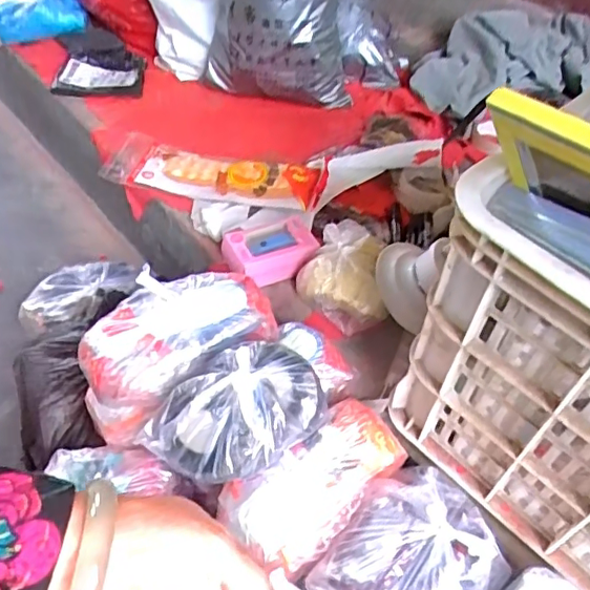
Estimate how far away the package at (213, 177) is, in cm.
86.9
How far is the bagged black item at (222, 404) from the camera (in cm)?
55.3
